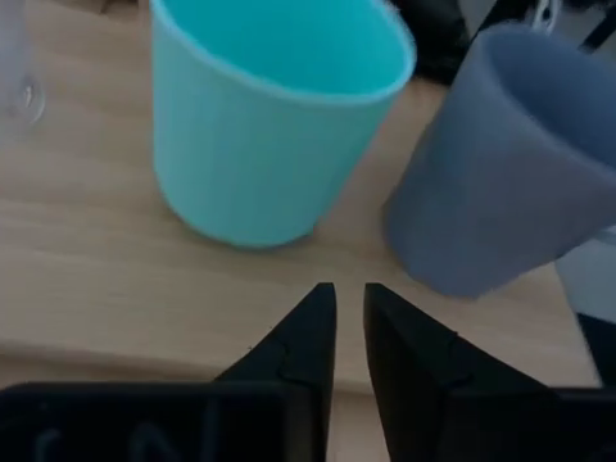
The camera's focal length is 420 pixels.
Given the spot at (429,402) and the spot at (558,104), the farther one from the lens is the spot at (558,104).
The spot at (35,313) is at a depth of 5.6 inches.
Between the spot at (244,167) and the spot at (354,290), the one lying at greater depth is the spot at (354,290).
